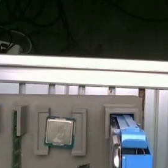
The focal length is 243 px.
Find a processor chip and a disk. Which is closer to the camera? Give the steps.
Processor chip: pixel (59, 131), depth ≈ 29.9 cm
Disk: pixel (134, 167), depth ≈ 16.0 cm
Comparison: 16.0 < 29.9
Closer: disk
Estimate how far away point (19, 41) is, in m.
1.153
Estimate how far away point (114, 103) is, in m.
0.310
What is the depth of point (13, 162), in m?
0.288
